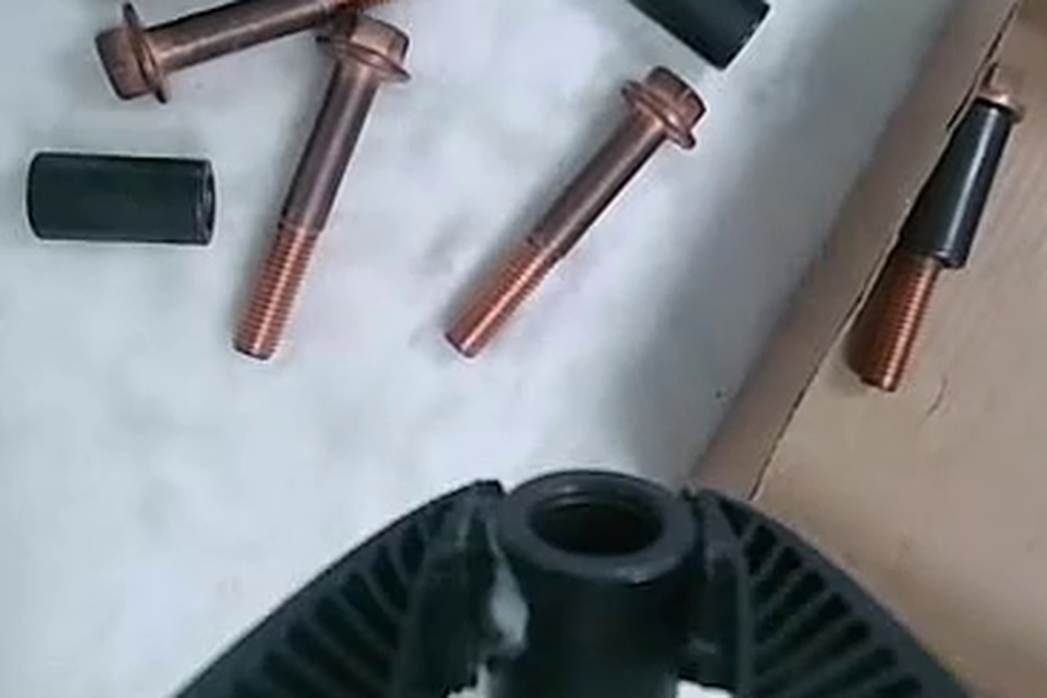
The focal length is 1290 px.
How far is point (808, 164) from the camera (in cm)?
29.5
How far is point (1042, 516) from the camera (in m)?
0.302
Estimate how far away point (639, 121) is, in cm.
27.6
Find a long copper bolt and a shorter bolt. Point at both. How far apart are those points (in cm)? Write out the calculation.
Long copper bolt: at (662, 110), depth ~ 27.4 cm
Shorter bolt: at (942, 224), depth ~ 27.7 cm
Gap across the image ~ 6.5 cm
Depth gap = 27.7 - 27.4 = 0.3 cm
Total distance = sqrt(gap across the image**2 + depth gap**2) = sqrt(6.5**2 + 0.3**2) = 6.5 cm
